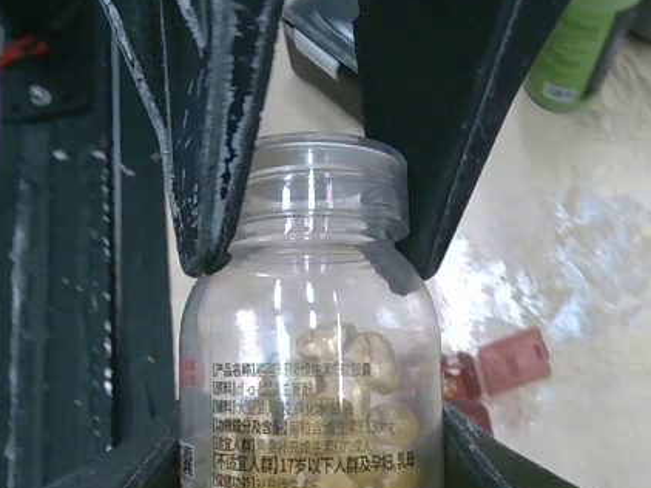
the green bottle left/right of gripper: right
the green bottle forward separation from the fingertips along the approach axis (cm): 26
the golden pills side relative to gripper (left/right): right
